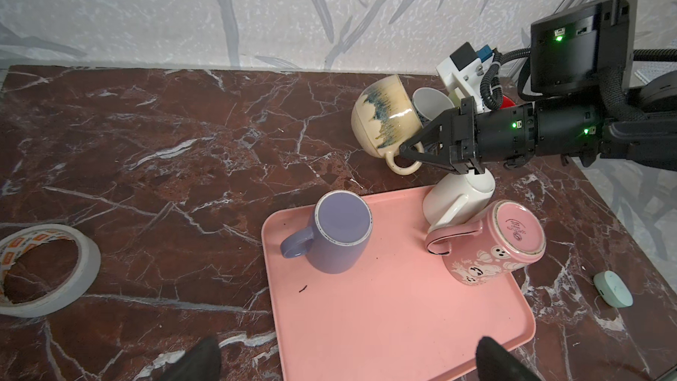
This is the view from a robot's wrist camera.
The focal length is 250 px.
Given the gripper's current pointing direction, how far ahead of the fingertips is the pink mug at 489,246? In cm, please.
21.0cm

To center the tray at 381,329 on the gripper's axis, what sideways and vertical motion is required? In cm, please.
Right by 4.4cm, down by 20.4cm

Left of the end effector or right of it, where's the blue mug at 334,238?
Left

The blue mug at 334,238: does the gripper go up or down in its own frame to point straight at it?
Down

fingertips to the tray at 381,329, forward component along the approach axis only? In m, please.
0.178m

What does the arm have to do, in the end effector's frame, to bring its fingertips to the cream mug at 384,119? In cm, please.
Right by 4.9cm, up by 3.5cm, forward by 29.5cm

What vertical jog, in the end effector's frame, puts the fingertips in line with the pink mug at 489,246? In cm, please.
Down by 10.0cm

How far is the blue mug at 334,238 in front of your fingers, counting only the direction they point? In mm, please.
190mm

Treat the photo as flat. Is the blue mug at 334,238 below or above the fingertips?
Above

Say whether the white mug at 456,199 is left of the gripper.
No

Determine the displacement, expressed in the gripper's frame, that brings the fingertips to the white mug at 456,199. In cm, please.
Right by 16.2cm, down by 7.0cm, forward by 28.2cm

